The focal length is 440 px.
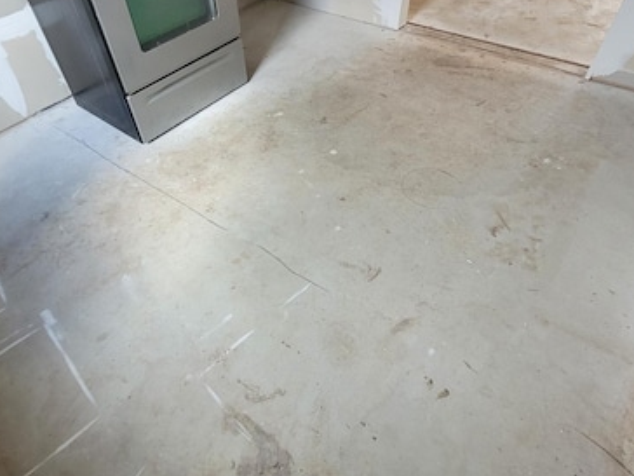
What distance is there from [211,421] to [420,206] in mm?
1009

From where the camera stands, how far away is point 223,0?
1.85 meters

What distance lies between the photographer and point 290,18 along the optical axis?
9.09 feet

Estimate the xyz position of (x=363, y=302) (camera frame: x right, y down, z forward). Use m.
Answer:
(0.14, 0.19, 1.40)

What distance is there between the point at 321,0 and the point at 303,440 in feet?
8.72

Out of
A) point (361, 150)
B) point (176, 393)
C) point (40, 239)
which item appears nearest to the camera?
point (176, 393)

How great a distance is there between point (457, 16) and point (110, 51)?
2.11 meters

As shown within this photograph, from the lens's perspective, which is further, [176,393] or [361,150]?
[361,150]

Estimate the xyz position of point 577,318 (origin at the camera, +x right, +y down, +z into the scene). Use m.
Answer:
(0.77, 0.23, 1.36)

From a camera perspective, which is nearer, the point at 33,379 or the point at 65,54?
the point at 33,379

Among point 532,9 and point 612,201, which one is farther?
point 532,9

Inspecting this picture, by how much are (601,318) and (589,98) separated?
3.99 ft

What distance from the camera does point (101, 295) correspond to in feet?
4.69

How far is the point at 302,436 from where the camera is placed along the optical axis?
1165mm

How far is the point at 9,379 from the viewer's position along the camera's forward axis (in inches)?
49.8

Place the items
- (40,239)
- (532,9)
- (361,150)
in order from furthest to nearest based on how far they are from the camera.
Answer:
(532,9)
(361,150)
(40,239)

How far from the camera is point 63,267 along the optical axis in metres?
1.50

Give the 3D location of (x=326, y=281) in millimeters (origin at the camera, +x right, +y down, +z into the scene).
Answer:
(25, 133, 1452)

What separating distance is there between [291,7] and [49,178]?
199 cm

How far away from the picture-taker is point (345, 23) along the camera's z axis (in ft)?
8.87

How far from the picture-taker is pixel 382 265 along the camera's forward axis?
1.49 meters

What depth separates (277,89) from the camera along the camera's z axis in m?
2.20

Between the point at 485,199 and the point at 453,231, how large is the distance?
212mm
